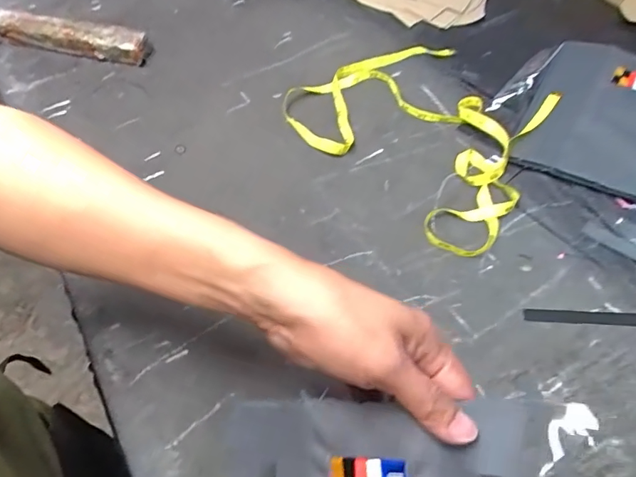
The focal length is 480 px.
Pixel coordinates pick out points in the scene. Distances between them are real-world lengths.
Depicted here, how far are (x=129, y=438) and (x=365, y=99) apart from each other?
447mm

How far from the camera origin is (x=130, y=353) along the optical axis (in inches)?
16.27

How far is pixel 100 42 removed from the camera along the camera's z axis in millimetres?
662

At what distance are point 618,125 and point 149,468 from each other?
57.5 centimetres

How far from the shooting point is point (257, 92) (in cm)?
61.0

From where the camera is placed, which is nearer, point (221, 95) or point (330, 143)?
point (330, 143)

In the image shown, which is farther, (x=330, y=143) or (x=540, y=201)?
(x=330, y=143)

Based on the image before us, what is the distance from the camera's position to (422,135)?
1.847 ft

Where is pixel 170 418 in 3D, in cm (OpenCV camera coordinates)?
(-11.7, 14.3, 38.3)

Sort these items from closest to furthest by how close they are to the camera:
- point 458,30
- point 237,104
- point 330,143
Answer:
point 330,143
point 237,104
point 458,30

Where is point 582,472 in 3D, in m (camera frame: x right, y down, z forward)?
(0.191, 0.169, 0.348)

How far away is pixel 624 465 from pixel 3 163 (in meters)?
0.466

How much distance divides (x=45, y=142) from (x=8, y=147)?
20 millimetres

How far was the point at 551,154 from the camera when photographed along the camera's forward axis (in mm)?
522

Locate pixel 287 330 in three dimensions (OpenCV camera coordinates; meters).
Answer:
(-0.017, 0.052, 0.274)

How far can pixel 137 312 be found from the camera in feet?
1.416

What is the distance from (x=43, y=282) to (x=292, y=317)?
1524mm

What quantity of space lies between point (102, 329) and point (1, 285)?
4.342 feet

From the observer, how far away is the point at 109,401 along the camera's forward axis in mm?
394

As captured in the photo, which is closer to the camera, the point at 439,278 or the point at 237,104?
the point at 439,278

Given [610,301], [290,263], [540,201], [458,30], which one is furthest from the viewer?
[458,30]

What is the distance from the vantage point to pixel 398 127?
565mm

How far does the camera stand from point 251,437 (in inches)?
12.29
